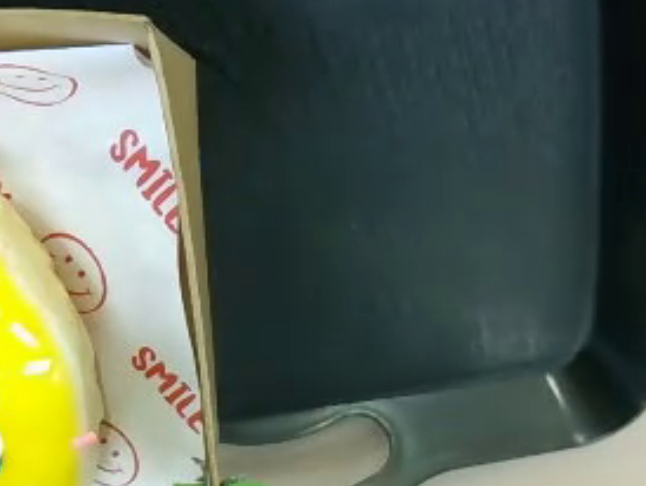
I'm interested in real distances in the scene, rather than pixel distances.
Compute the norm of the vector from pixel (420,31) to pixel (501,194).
6.3 cm.
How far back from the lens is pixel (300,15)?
25.3 cm.
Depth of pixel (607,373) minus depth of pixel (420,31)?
5.1 cm.
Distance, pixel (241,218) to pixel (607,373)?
15.0 cm.
